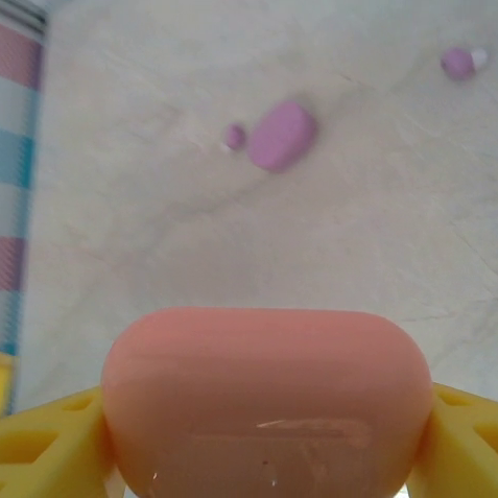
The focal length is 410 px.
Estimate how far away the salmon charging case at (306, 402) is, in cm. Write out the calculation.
Real span ≈ 5.6 cm
Endpoints: (103, 402), (431, 402)
Span in the image = 431 - 103 = 328 px
Distance = focal length · real span / span in the image = 410 · 5.6 / 328 = 7.0 cm
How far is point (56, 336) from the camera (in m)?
0.541
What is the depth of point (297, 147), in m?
0.327
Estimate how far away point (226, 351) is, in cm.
6.8
